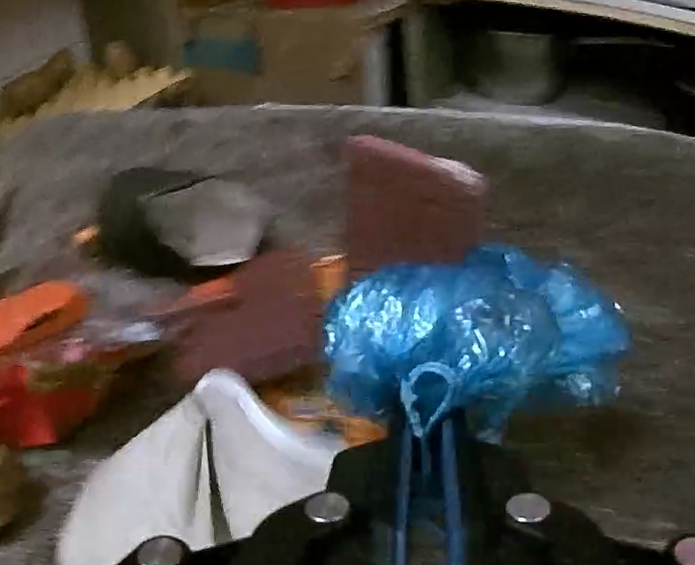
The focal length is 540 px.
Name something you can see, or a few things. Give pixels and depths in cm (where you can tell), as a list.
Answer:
- crinkled blue plastic bag (475, 326): 11.8 cm
- maroon flat card packet (404, 211)
- red-orange crumpled wrapper (14, 372): 17.0 cm
- black-and-grey pouch (184, 220): 23.8 cm

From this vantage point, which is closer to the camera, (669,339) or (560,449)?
(560,449)

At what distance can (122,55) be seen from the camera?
75.0 centimetres

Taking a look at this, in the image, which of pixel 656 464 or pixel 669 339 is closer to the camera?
pixel 656 464

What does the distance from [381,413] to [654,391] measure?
13.0cm

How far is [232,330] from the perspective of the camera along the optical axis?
22.2 centimetres

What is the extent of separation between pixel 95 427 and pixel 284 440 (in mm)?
102

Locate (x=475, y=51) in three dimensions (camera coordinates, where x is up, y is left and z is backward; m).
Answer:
(0.361, -0.192, -0.777)

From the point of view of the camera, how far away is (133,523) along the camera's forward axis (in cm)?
15.1

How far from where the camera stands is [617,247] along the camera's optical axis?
0.258 metres

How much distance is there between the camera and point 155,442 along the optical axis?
168 mm

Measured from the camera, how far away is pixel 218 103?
804mm

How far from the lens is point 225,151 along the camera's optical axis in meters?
0.376

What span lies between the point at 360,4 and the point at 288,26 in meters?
0.111

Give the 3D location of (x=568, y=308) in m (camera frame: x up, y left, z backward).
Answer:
(-0.007, -0.056, -0.131)

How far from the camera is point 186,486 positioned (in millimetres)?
157

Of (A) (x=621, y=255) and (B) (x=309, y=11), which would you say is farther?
(B) (x=309, y=11)

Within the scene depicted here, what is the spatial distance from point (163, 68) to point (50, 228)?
0.562m
